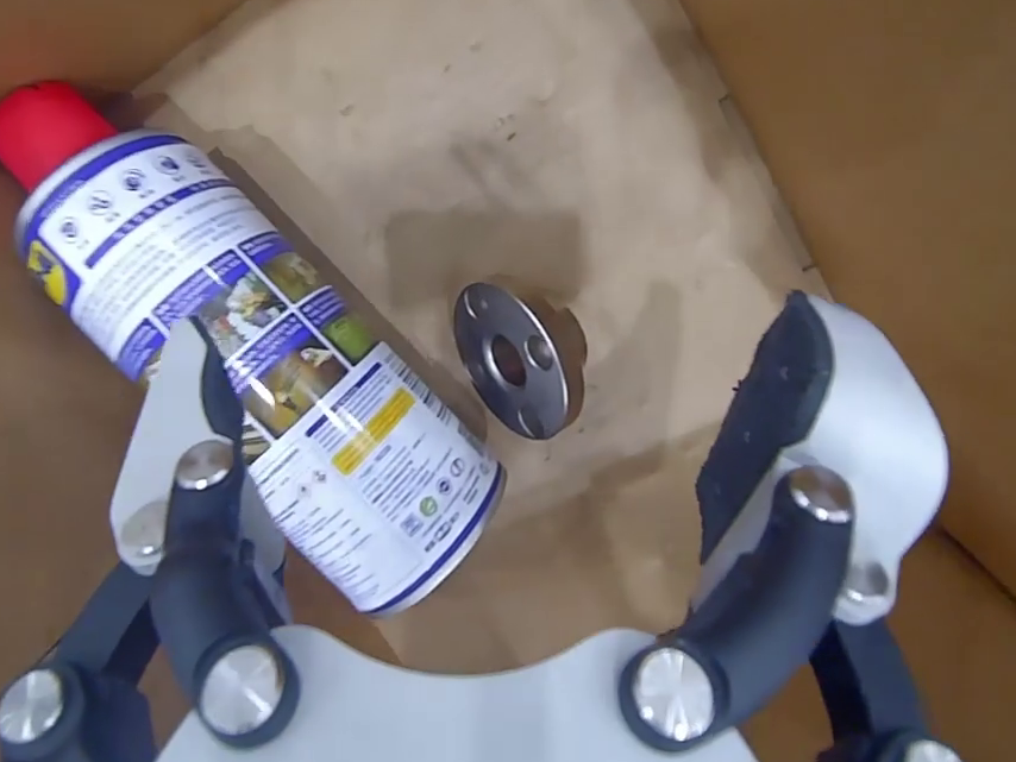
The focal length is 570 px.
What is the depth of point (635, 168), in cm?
18.9
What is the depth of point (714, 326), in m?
0.20
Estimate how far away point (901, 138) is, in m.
0.11
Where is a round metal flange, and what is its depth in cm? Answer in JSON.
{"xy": [521, 350], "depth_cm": 17.8}
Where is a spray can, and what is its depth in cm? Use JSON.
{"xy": [136, 232], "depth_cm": 15.3}
